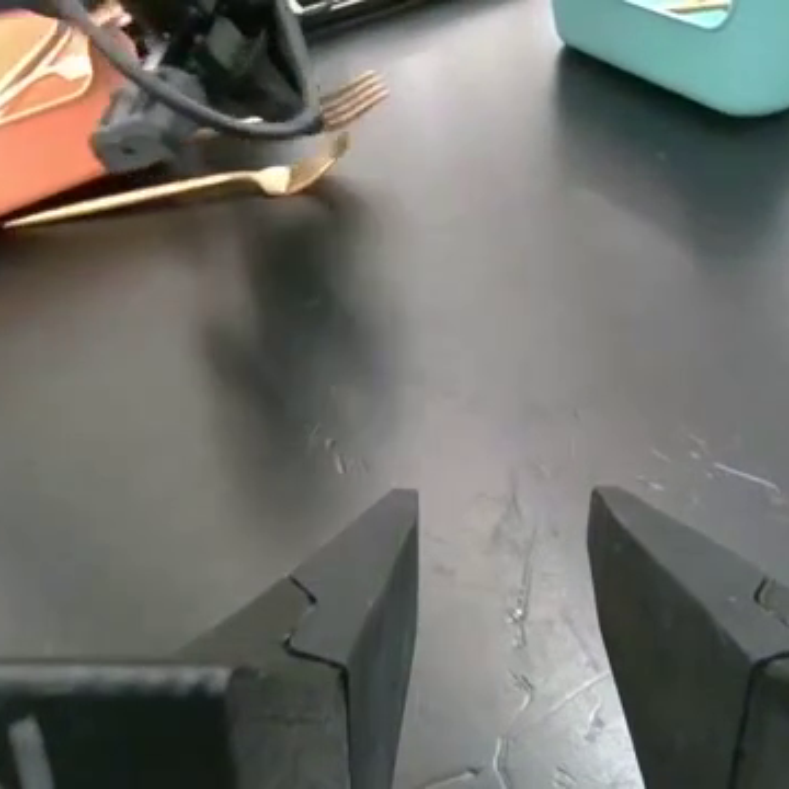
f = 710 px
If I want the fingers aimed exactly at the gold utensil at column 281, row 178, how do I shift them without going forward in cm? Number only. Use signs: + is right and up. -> -10.1, +3.0
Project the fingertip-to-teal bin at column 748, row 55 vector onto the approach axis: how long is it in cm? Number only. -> 31.2
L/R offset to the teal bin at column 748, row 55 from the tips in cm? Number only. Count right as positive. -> +15.2
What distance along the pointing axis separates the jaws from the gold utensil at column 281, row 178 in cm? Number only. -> 33.5
